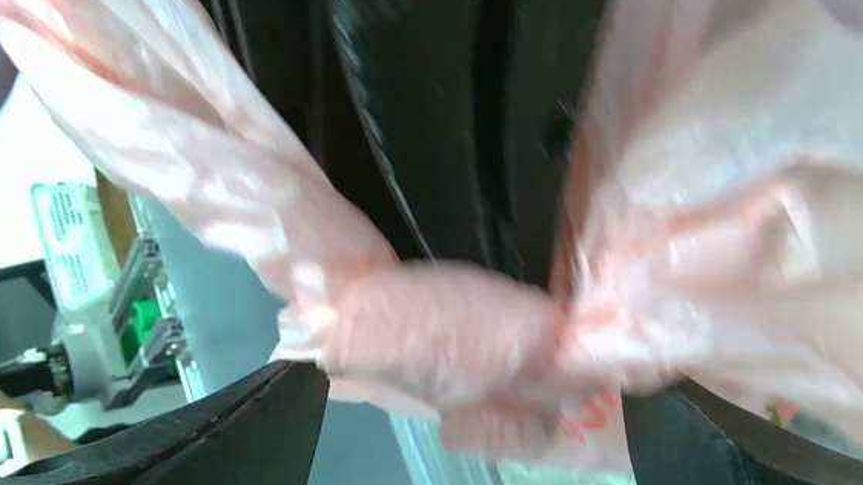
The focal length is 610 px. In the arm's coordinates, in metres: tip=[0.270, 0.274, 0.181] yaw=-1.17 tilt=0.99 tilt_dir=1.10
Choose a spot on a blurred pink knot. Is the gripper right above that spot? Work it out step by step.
Blurred pink knot: pixel (435, 335)
Spot straight below the gripper: (471, 359)
Offset right in the picture ≈ 0.021 m, after correcting for the viewing angle (in raw pixels, the point is left of the landing spot)
Offset up in the picture ≈ 0.015 m
Picture right, in the arm's axes = (cos(yaw), sin(yaw)) = (cos(-1.17), sin(-1.17)) = (0.390, -0.921)
Picture up, in the arm's axes = (-sin(yaw), cos(yaw)) = (0.921, 0.390)
Move = offset right · picture right + offset up · picture up = 0.021 · (0.390, -0.921) + 0.015 · (0.921, 0.390) = (0.022, -0.013) m
New position = tip + move = (0.270, 0.274) + (0.022, -0.013) = (0.292, 0.261) m
Distance to move = √(0.022² + (-0.013)²) = 0.026 m
Lined up (within 0.02 m)? 0.026 ≥ 0.02, so no
